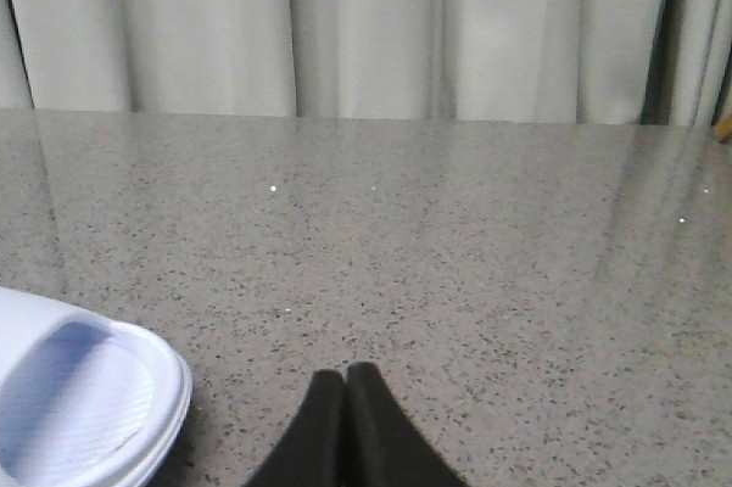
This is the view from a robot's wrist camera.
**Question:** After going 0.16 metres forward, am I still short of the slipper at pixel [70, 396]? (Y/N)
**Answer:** N

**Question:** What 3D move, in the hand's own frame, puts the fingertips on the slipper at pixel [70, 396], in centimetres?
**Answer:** 9.3 centimetres left / 4.7 centimetres down / 7.5 centimetres forward

